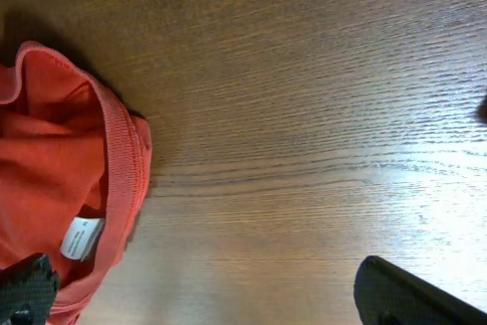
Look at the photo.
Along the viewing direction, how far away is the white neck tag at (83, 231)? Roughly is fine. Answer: 19 centimeters, roughly.
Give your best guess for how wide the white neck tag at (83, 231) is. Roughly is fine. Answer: That'd be about 2 centimeters.
